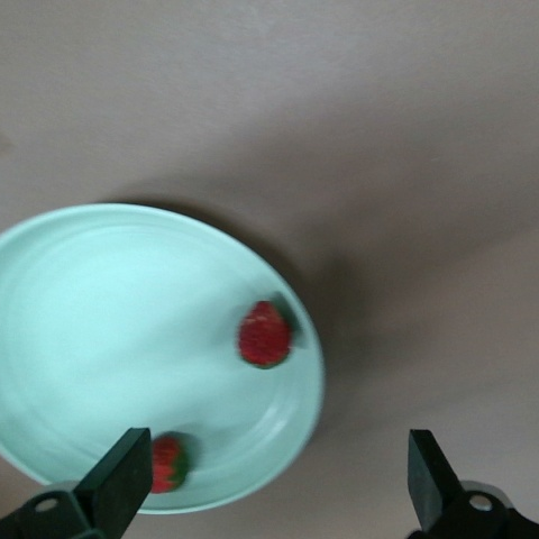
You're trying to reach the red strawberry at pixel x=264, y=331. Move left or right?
left

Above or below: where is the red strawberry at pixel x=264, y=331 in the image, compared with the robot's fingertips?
Above.

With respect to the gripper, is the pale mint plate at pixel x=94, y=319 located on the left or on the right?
left

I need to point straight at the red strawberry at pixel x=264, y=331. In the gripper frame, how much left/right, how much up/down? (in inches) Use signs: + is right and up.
-0.5, 1.1

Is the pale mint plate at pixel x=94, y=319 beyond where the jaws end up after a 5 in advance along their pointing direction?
No.

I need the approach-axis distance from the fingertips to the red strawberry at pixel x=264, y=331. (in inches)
2.5

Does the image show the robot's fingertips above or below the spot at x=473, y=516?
Above.

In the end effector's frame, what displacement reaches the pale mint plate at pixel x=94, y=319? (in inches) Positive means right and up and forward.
-4.4, 1.2, 3.3

